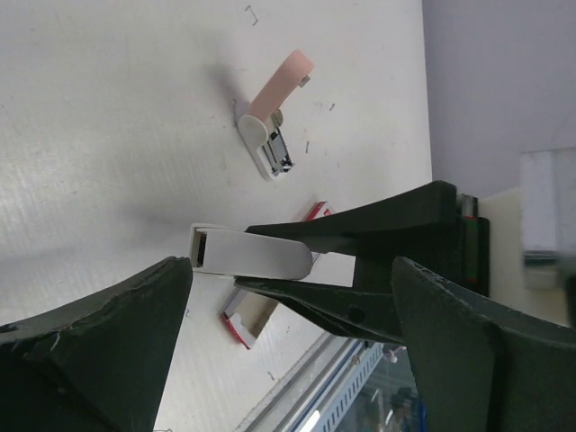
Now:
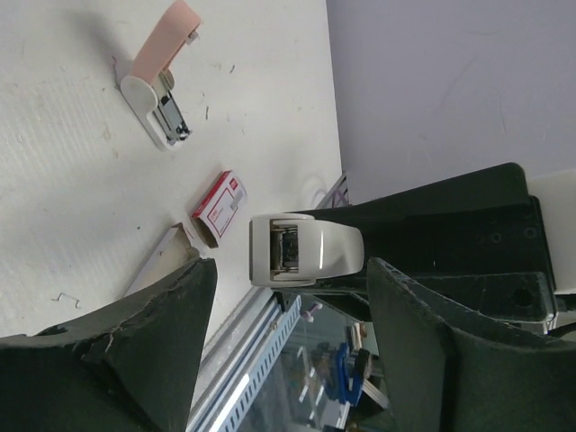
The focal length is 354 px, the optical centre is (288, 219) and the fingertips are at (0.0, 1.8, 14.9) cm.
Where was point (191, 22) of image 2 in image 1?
[305, 68]
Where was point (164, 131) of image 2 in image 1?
[270, 163]
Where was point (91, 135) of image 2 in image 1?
[211, 166]
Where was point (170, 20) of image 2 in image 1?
[287, 67]
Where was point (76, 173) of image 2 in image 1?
[197, 198]
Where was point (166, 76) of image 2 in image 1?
[276, 114]
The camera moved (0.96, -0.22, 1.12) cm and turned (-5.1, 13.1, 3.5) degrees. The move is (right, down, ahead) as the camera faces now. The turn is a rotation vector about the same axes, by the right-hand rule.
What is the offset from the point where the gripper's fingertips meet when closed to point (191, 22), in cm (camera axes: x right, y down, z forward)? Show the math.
Match in image 1: (305, 68)
Lens distortion: small, but the point shifts too little to triangulate reliably
Depth ~ 19.3 cm
Right of the camera ~ -5.4 cm
Down from the camera ~ -10.9 cm
From the fingertips = (right, down, depth) - fingertips = (-5.4, -10.9, 19.3) - (0.0, 1.8, 14.9) = (-5.4, -12.7, 4.4) cm
Between the fingers? no
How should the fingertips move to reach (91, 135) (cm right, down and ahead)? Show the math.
Match in image 1: (211, 166)
Lens distortion: small, but the point shifts too little to triangulate reliably
Depth ~ 21.5 cm
Right of the camera ~ -12.1 cm
Down from the camera ~ -5.2 cm
From the fingertips = (right, down, depth) - fingertips = (-12.1, -5.2, 21.5) - (0.0, 1.8, 14.9) = (-12.1, -7.0, 6.6) cm
Between the fingers? no
